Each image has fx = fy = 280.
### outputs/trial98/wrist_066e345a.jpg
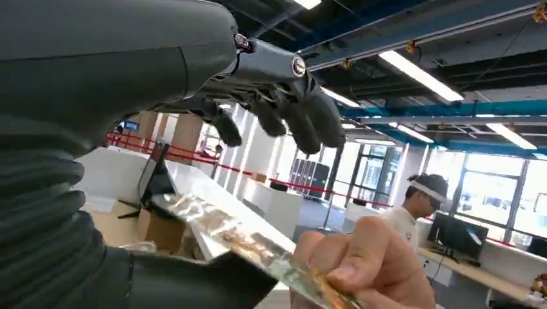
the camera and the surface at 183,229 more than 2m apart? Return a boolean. False
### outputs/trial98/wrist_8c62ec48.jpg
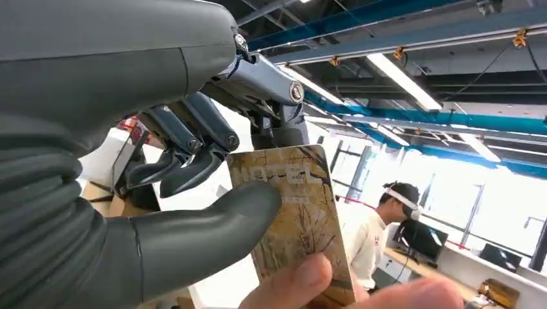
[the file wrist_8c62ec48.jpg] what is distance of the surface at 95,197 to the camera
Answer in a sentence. It's 1.107m away.
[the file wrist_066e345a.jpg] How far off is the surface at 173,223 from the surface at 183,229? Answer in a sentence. The distance is about 0.041m.
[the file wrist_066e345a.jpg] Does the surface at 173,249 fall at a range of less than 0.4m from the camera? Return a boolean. False
